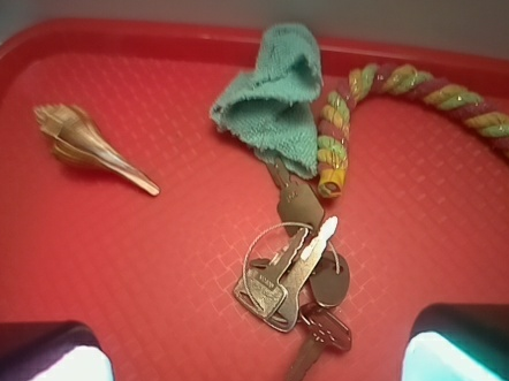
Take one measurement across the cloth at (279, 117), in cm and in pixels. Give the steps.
True size ~ 6.0 cm
Opposite edges: (255, 153), (320, 59)
Size in the image = sqrt((320 - 255)**2 + (153 - 59)**2) = 114 px
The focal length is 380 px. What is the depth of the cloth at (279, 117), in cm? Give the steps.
Depth = focal length * true size / size in the image = 380 * 6.0 / 114 = 20.0 cm
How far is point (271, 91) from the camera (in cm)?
19.7
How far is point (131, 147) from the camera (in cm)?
22.8
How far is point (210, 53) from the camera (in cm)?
24.3
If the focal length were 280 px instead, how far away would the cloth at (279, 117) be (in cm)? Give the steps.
Depth = focal length * true size / size in the image = 280 * 6.0 / 114 = 14.7 cm
